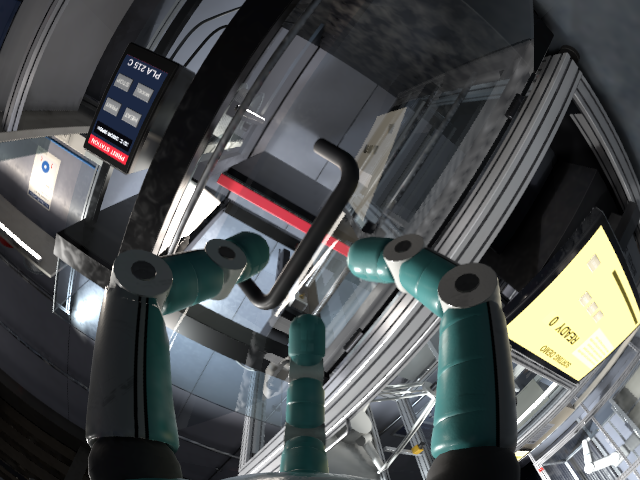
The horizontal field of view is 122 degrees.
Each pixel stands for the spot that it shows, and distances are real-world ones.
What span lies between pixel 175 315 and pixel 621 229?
1.042 metres

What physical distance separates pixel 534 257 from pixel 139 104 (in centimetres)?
90.4

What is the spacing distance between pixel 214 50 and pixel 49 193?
1.488 metres

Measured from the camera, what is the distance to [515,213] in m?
0.711

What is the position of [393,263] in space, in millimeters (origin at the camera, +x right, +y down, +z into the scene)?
(26, 8, 103)

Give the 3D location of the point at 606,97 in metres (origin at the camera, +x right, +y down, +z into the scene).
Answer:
(0.643, -0.320, 0.401)

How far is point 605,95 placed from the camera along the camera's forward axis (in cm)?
39.9

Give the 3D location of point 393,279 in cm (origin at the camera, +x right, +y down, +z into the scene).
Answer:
(2.8, 1.5, 11.1)

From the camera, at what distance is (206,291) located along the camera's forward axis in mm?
89

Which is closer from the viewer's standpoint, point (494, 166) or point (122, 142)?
point (122, 142)

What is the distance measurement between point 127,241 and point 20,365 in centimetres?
271.1

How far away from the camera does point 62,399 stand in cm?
162.7

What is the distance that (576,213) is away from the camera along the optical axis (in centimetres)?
56.8

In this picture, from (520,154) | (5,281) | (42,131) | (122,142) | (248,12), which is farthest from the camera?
(5,281)

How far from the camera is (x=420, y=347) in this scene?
545 mm

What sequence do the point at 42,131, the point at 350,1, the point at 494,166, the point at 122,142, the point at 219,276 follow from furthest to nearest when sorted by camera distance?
the point at 42,131 > the point at 350,1 > the point at 494,166 > the point at 122,142 > the point at 219,276

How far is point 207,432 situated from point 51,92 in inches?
86.51

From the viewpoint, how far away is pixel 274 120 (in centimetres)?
114.3

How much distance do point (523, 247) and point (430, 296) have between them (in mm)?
806

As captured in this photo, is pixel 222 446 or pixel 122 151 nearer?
pixel 122 151

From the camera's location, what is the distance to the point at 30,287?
128.2 centimetres

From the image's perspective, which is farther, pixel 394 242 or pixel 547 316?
pixel 547 316

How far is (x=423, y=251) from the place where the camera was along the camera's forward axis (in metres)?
0.098
